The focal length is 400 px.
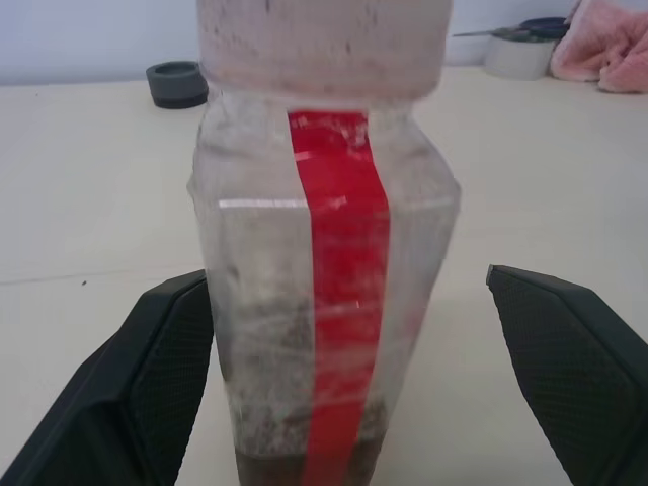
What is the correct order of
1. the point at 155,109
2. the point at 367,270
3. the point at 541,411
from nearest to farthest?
the point at 367,270 < the point at 541,411 < the point at 155,109

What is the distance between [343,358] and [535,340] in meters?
0.040

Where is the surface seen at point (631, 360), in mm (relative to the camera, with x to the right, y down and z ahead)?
(45, 18, 61)

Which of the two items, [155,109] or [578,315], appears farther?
[155,109]

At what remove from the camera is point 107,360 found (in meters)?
0.061

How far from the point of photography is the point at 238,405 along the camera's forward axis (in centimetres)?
7.9

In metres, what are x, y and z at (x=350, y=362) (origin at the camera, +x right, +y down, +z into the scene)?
(0.003, 0.022, 0.073)

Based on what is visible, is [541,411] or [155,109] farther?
[155,109]

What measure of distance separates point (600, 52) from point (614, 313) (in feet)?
2.140

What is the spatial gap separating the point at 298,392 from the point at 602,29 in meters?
0.685

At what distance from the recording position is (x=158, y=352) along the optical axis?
65 millimetres

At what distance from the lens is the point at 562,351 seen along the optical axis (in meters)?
0.073

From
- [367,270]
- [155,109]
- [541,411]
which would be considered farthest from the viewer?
[155,109]

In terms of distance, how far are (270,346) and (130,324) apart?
24 millimetres

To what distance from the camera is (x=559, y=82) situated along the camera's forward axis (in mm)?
572

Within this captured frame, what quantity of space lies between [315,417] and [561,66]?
671 millimetres

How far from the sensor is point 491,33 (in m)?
0.605

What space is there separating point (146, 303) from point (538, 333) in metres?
0.076

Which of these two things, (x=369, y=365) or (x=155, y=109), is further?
(x=155, y=109)

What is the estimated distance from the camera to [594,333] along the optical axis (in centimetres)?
6.6

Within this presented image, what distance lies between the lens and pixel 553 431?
7.6 centimetres

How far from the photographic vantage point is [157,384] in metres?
0.064

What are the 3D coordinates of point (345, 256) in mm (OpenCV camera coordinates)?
(2, 2, 65)
